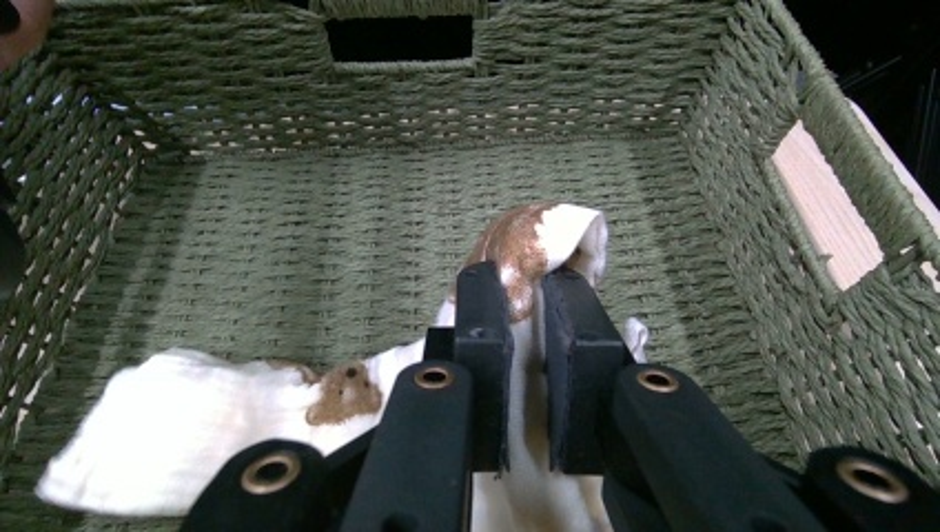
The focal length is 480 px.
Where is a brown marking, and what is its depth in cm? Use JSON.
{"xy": [351, 397], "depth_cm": 23.0}
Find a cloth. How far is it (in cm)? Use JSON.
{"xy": [187, 406], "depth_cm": 22.3}
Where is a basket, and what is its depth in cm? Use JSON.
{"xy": [262, 182], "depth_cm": 32.4}
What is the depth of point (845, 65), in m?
1.06
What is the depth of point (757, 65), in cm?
25.0
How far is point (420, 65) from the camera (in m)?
0.28
